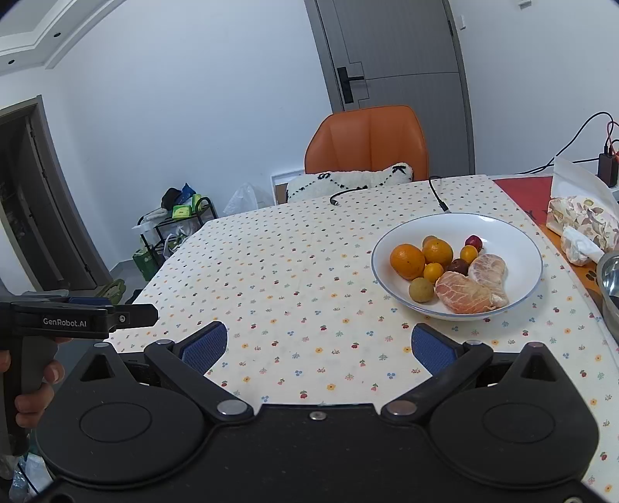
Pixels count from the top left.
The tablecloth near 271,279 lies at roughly 0.423 m from the camera.
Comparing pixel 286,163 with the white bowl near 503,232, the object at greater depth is pixel 286,163.
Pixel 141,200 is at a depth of 2.069 m.
